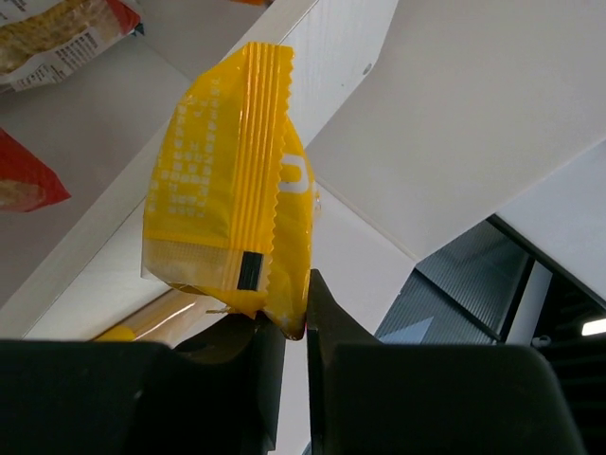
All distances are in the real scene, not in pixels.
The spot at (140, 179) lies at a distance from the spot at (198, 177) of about 8.0 cm.
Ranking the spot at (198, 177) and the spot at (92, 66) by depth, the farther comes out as the spot at (92, 66).
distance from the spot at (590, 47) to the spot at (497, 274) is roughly 285.0 cm
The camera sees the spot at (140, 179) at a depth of 16.3 cm.
